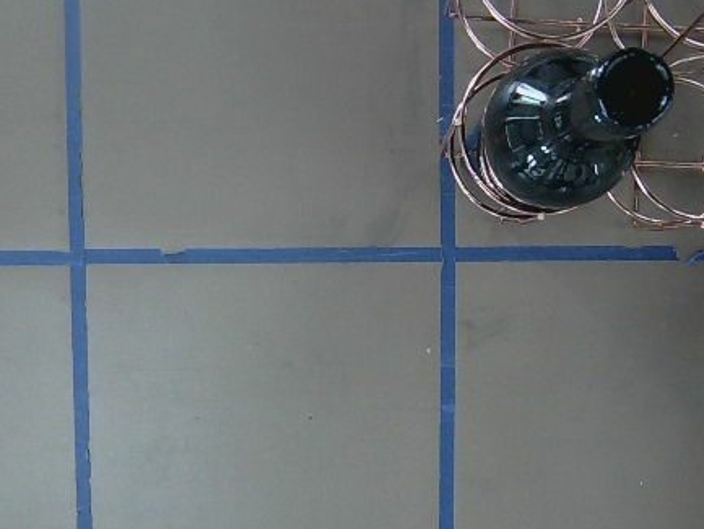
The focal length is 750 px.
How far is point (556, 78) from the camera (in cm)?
32.1
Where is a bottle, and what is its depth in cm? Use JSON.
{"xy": [568, 118], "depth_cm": 29.2}
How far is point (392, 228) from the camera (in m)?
0.500
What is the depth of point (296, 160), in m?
0.495
